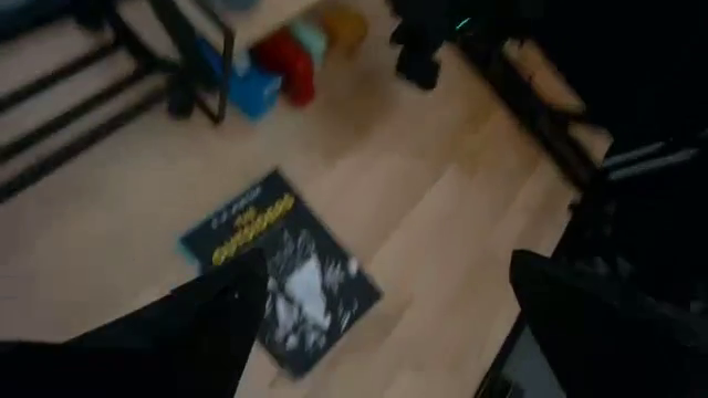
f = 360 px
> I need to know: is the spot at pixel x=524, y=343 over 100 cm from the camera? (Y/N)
N.
